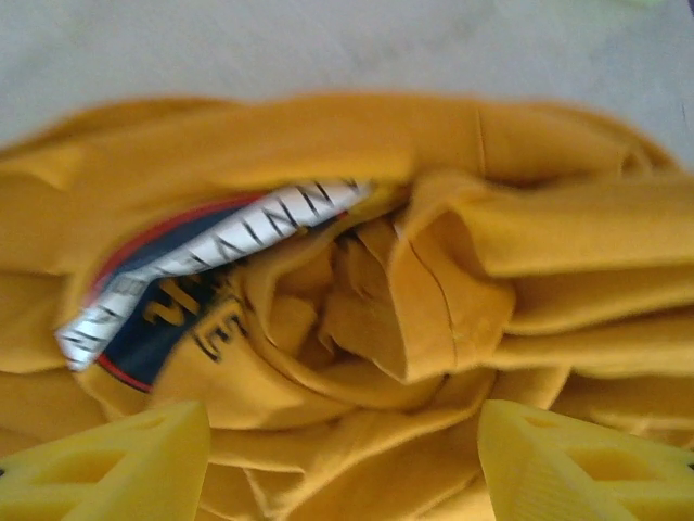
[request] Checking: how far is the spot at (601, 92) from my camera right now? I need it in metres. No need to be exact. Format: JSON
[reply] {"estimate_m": 0.40}
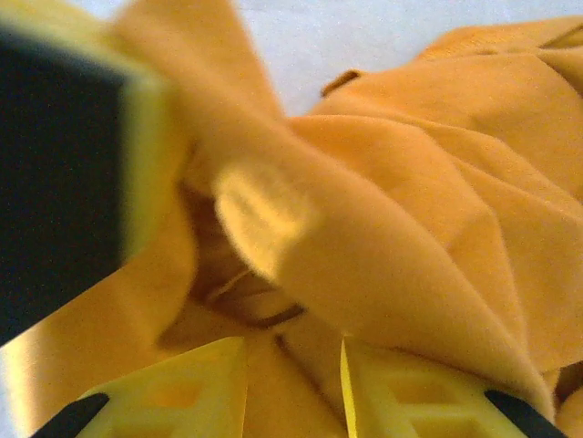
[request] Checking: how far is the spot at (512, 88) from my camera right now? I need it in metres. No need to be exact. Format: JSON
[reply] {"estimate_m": 0.14}
